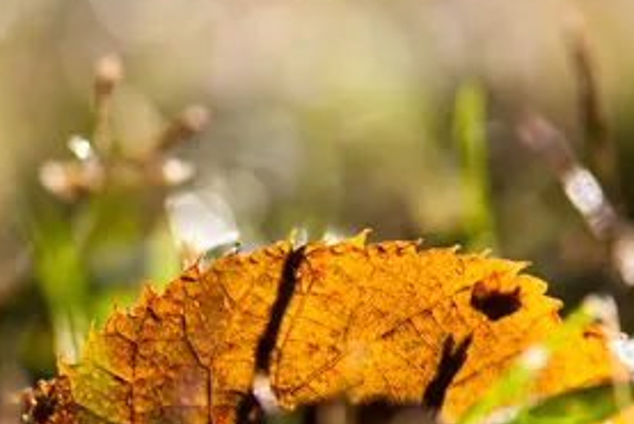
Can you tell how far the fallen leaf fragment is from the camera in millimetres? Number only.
177
